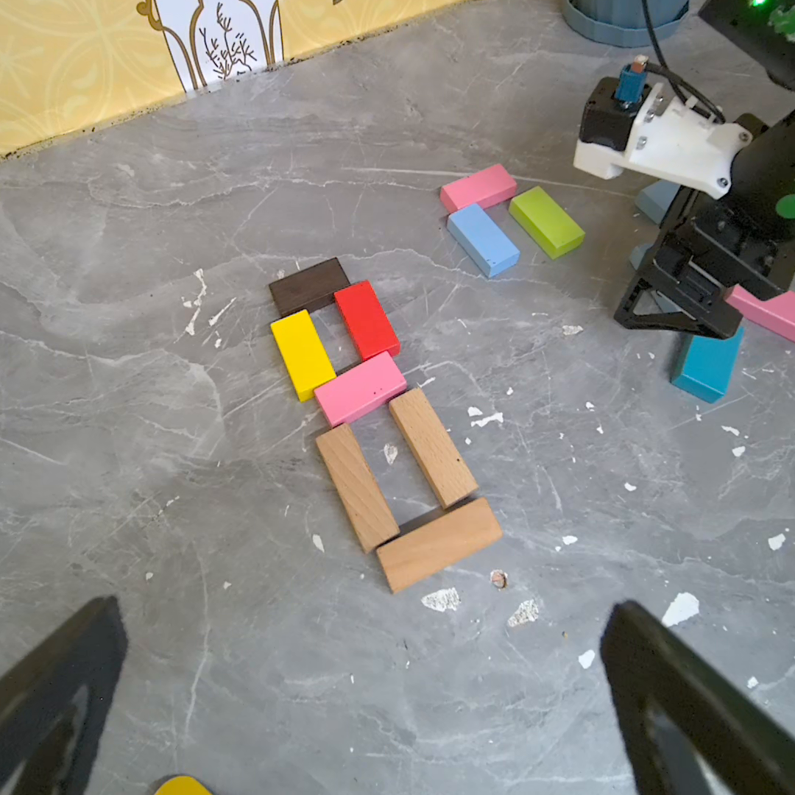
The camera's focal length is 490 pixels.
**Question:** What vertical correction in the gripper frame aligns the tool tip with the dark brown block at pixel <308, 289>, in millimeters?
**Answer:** 50 down

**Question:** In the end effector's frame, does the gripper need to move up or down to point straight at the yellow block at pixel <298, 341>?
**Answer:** down

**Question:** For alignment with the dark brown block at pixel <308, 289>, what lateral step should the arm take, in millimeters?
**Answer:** 36 left

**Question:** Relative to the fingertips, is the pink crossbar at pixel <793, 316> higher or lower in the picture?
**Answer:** higher

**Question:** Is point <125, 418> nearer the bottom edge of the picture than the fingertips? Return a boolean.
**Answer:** false

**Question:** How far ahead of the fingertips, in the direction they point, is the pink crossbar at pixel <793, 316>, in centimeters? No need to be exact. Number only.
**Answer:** 26

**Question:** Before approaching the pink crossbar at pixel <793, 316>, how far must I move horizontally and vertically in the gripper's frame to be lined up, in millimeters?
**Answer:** 316 right, then 55 down

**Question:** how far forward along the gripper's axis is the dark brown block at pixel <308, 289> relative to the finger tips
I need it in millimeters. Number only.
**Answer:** 301

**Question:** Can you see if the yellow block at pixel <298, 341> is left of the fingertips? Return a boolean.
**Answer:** true

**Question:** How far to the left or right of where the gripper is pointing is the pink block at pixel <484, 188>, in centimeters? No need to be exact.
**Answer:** 11 right

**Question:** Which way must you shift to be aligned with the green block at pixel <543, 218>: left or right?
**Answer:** right

